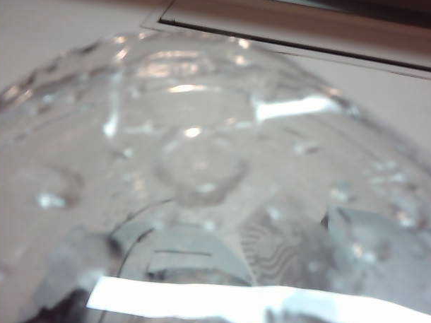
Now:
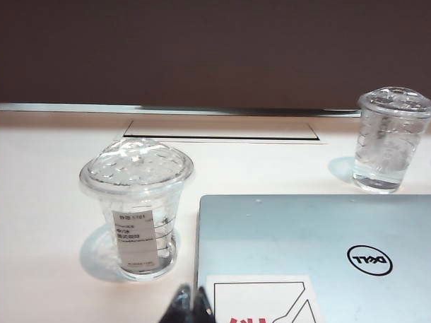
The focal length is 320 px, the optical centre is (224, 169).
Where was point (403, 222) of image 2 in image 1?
out of view
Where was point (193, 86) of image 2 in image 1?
out of view
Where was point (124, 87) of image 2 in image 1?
out of view
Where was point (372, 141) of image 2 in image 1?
out of view
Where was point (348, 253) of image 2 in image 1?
out of view
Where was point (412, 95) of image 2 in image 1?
out of view
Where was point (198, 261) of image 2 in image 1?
out of view
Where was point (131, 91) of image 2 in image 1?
out of view
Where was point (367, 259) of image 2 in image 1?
out of view
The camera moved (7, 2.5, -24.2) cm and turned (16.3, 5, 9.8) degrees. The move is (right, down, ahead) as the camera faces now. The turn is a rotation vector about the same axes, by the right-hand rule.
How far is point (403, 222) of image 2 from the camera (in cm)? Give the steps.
Same point in image 1: out of view, so can't triangulate
Depth by eye: about 36.3 cm
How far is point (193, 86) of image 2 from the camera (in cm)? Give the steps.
Same point in image 1: out of view, so can't triangulate
Depth by eye: about 69.6 cm
